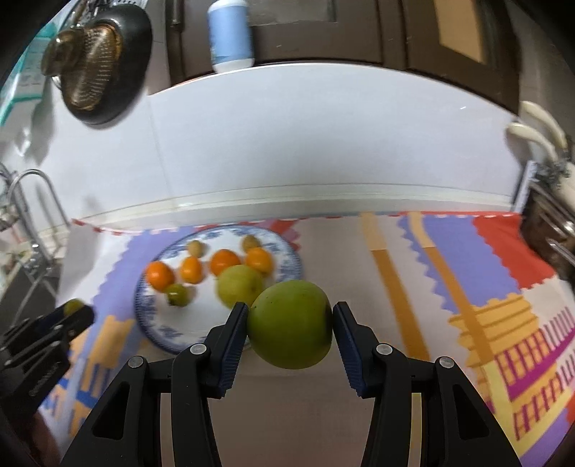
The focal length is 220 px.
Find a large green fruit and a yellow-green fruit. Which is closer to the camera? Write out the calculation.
Large green fruit: pixel (290, 317), depth ≈ 9.8 cm
Yellow-green fruit: pixel (240, 282), depth ≈ 20.7 cm
Comparison: 9.8 < 20.7
Closer to the camera: large green fruit
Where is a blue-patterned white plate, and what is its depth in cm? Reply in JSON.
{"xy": [172, 328], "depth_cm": 20.5}
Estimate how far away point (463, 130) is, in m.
0.248
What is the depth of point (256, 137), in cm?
28.4
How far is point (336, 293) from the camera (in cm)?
24.3
